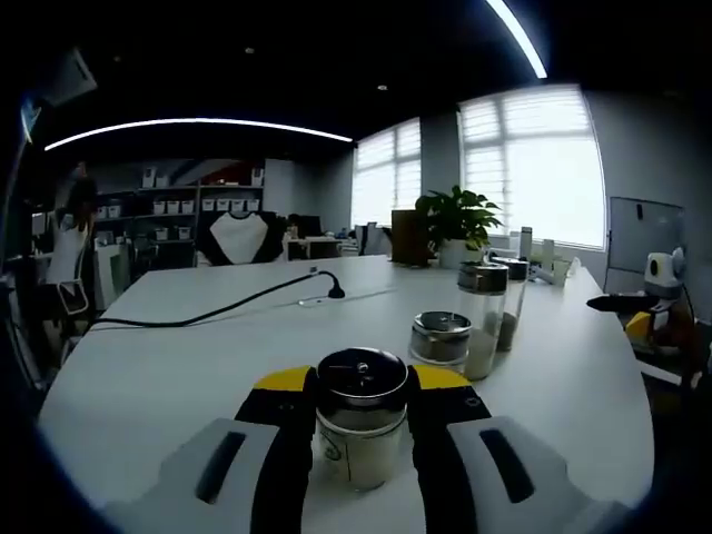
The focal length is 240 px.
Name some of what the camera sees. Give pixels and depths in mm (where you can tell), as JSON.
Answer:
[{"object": "table", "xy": [167, 367]}, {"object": "seasoning bottle", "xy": [361, 417], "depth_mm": 85}]

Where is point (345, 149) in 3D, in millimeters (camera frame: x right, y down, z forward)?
(-367, -2237, 4204)

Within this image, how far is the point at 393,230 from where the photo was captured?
3.629ft

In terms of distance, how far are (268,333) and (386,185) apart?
3456 millimetres

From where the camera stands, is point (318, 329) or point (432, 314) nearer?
point (432, 314)

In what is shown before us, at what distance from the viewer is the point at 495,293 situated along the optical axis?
19.7 cm

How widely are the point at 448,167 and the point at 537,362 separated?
2748 millimetres

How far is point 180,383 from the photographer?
0.162 m

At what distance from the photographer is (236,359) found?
230mm

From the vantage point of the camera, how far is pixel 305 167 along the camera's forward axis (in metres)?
4.793

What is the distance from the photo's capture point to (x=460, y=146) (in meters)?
2.354

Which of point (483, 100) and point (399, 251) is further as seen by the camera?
point (483, 100)

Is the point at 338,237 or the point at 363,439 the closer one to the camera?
the point at 363,439

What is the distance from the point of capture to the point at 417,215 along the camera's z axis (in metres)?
0.990

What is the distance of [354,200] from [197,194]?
3070mm

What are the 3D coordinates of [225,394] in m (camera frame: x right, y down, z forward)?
(-0.131, 0.122, 0.168)

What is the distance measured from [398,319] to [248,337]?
245 mm

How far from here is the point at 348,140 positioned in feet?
11.917
